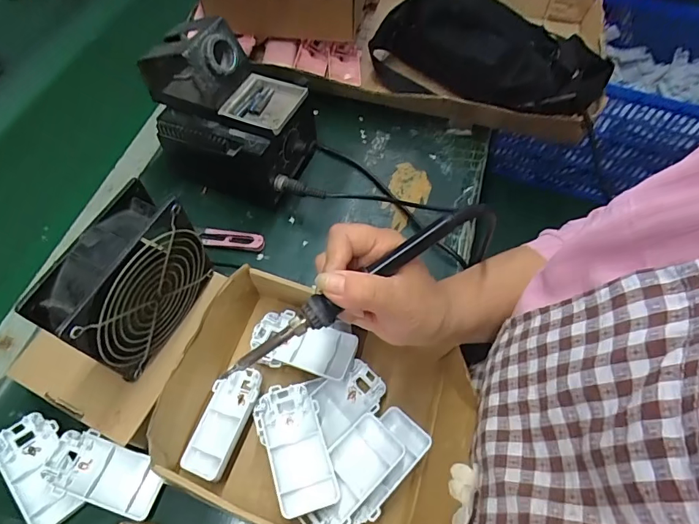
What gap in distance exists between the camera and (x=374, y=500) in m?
0.34

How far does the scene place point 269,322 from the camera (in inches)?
16.62

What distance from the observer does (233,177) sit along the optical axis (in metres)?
0.51

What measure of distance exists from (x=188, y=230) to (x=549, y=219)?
1346 millimetres

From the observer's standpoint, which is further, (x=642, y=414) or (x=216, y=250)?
(x=216, y=250)

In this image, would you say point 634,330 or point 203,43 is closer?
point 634,330

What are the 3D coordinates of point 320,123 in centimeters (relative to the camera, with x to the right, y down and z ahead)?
(-3.9, -17.9, 57.6)

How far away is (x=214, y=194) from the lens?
0.52m

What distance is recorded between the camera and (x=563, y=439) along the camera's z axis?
0.24 m

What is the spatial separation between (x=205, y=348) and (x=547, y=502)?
0.28 meters

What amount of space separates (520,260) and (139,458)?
1.221 ft

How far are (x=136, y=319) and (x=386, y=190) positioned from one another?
0.32 metres

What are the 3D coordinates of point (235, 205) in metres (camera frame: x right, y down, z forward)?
(-0.134, -0.066, 0.510)

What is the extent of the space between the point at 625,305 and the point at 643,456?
75mm

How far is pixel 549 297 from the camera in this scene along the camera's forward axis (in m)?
0.31

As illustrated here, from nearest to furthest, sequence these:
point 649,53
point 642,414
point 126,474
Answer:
point 642,414, point 126,474, point 649,53

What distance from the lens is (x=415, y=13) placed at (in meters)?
0.56

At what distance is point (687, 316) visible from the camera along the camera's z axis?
212 millimetres

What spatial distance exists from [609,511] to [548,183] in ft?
4.45

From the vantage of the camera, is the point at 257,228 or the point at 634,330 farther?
the point at 257,228

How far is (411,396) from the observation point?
16.93 inches

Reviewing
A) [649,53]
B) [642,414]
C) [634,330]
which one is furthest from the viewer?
[649,53]

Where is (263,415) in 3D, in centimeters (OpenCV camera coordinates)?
(-7.3, 12.9, 36.8)
